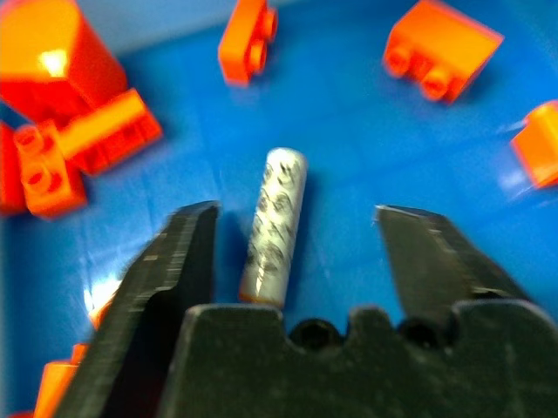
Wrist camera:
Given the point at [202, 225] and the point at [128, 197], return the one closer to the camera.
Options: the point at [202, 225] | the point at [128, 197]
the point at [202, 225]
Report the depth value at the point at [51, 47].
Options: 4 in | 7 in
4 in
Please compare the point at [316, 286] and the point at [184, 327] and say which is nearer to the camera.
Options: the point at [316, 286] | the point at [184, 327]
the point at [184, 327]
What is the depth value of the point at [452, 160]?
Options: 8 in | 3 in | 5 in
5 in
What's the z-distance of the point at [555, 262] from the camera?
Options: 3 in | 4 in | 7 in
4 in
